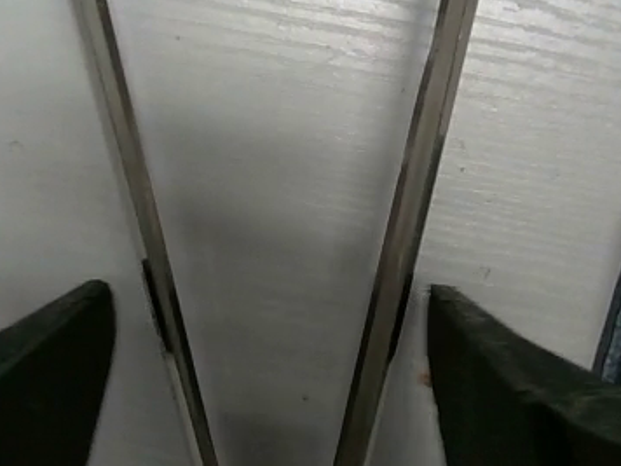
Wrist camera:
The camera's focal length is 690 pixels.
(1) Work out how far the point at (361, 246) is from the camera's viewpoint.
Solution: about 0.156 m
(2) I need to know which is nearer the camera, the point at (452, 419) or the point at (217, 206).
Solution: the point at (452, 419)
(3) Estimate how far the point at (157, 41) lies from the point at (452, 419) in the physical scene.
Solution: about 0.097 m
(4) Find the distance between the point at (143, 138) and the camera.
Solution: about 0.148 m
